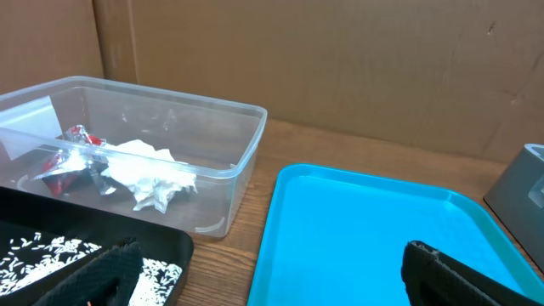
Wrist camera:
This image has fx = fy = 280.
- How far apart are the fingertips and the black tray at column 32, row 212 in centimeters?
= 30.3
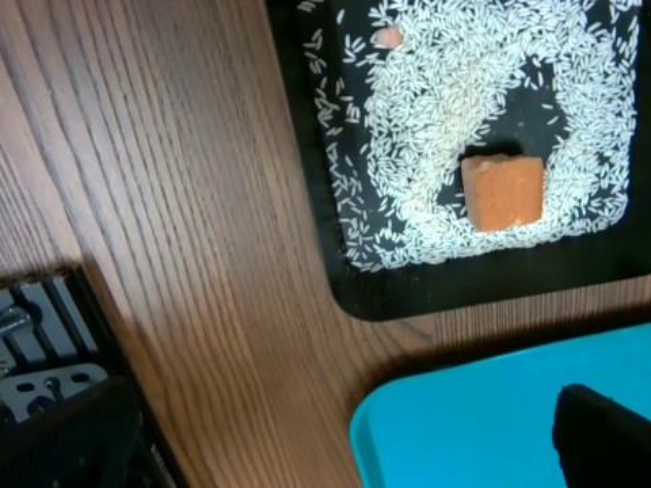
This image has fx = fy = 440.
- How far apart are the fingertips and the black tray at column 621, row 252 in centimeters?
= 23.7
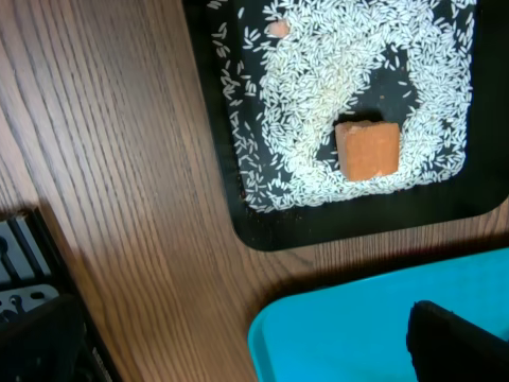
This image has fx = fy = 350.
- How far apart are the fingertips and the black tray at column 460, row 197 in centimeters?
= 23.7
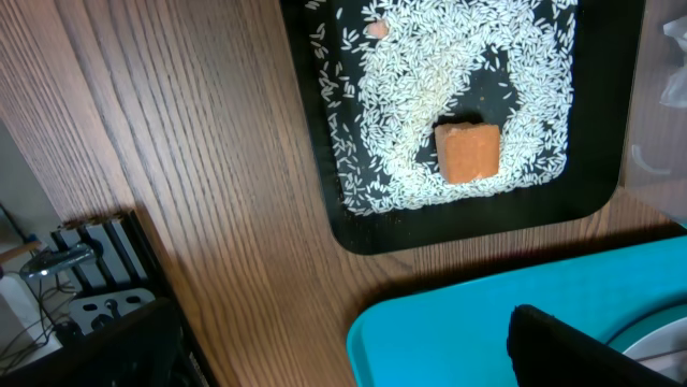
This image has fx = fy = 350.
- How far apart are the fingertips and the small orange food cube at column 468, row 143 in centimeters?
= 16.4
